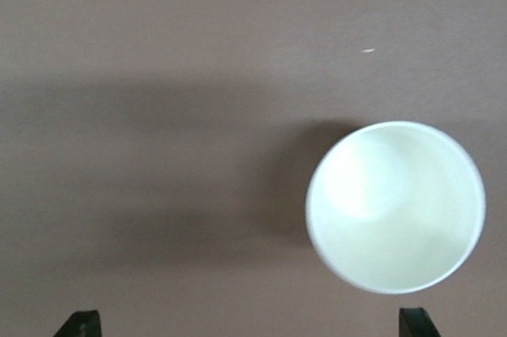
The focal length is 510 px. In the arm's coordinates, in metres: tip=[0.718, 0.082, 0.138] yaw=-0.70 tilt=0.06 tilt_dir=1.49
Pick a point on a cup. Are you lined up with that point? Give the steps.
Cup: pixel (398, 195)
Where the gripper would land: (271, 217)
Error right in the picture ≈ 0.076 m
Error up in the picture ≈ 0.013 m
Picture right, in the arm's axes = (cos(yaw), sin(yaw)) = (cos(-0.70), sin(-0.70)) = (0.765, -0.644)
Picture up, in the arm's axes = (-sin(yaw), cos(yaw)) = (0.644, 0.765)
Move = error right * picture right + error up * picture up = 0.076 * (0.765, -0.644) + 0.013 * (0.644, 0.765) = (0.067, -0.039) m
New position = tip + move = (0.718, 0.082) + (0.067, -0.039) = (0.785, 0.043) m
Length of the move = sqrt(0.067^2 + (-0.039)^2) = 0.078 m
Lined up (within 0.02 m)? 0.078 >= 0.02, so no
